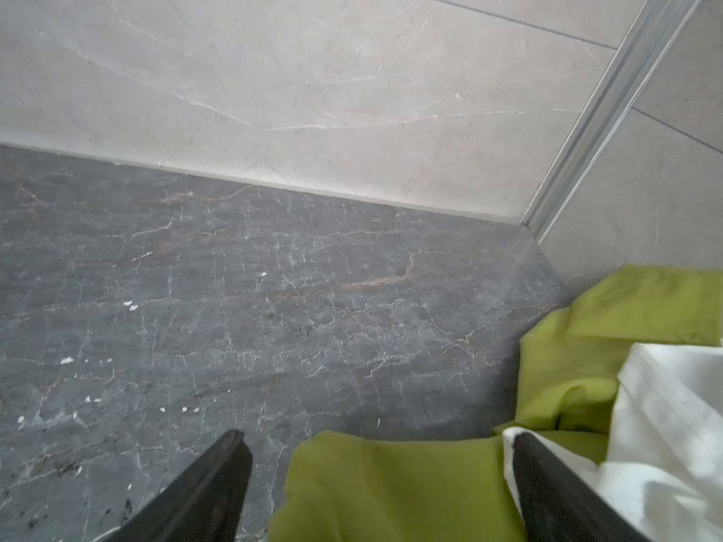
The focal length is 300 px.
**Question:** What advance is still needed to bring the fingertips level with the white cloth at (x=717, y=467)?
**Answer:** The white cloth is 0.8in ahead.

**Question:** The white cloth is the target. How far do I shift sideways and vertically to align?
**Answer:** Move 5.9in to the right and 1.8in down.

